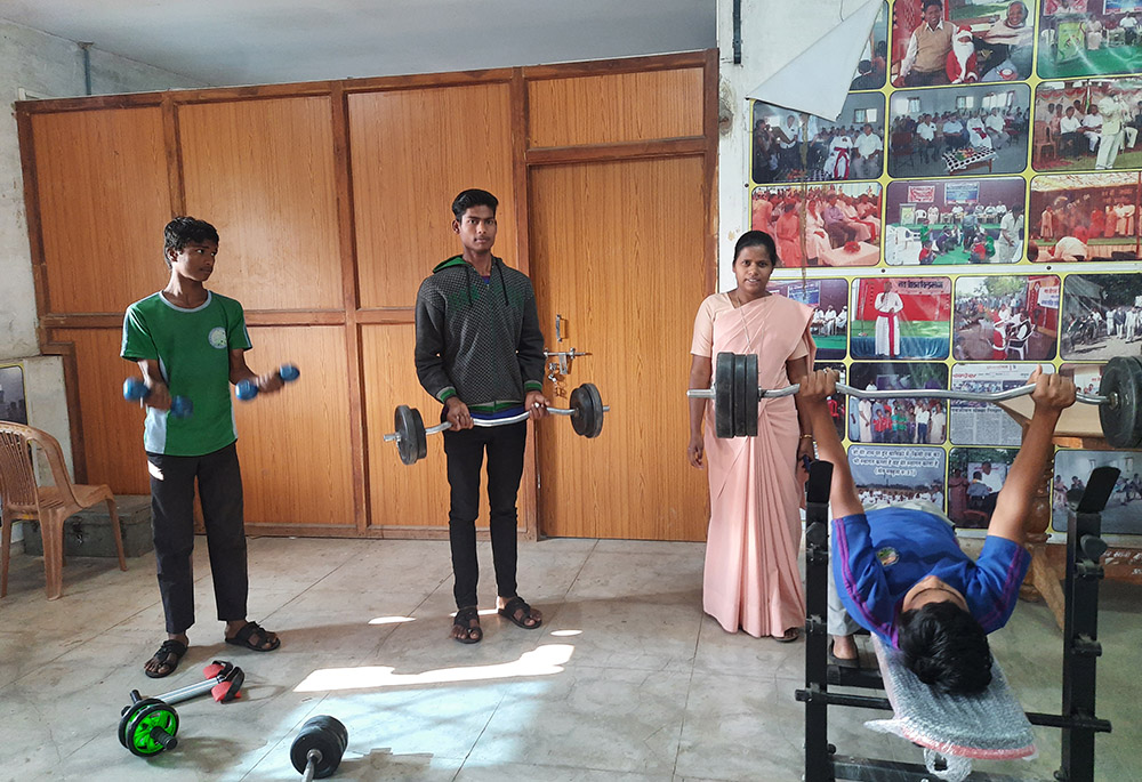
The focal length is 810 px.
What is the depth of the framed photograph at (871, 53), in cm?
360.5
